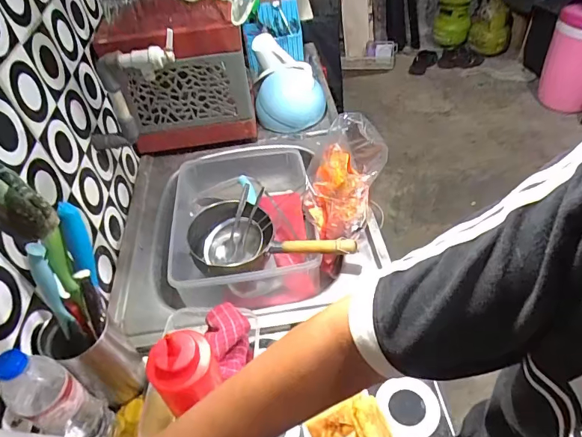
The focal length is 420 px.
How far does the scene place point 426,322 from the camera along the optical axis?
0.879ft

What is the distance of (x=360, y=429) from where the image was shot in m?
0.503

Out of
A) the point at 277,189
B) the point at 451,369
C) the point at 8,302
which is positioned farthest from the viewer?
the point at 277,189

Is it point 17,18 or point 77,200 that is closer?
point 17,18

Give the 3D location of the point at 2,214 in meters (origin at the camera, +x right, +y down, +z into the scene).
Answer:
(-0.205, -0.003, 0.305)

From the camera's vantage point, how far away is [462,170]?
2.012 m

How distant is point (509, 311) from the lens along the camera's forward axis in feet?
0.808

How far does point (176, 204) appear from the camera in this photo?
3.108 feet

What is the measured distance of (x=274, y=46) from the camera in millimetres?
1048

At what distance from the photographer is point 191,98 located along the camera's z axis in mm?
897

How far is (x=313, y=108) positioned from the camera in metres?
1.041

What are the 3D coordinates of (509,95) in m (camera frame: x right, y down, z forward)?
(1.284, -0.721, 2.477)

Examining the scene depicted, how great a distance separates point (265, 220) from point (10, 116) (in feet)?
1.411

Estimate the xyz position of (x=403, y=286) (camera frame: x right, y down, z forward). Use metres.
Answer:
(0.076, 0.046, 0.285)

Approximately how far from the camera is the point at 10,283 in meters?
0.505

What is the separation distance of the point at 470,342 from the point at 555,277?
0.226 ft

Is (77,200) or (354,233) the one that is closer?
(77,200)

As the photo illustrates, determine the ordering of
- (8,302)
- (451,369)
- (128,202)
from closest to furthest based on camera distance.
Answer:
(451,369) < (8,302) < (128,202)

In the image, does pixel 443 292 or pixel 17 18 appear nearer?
pixel 443 292

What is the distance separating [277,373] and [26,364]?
29.9 cm

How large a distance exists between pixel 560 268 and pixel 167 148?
89.1cm

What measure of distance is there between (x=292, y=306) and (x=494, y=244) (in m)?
0.489

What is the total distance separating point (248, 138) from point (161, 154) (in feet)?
0.674
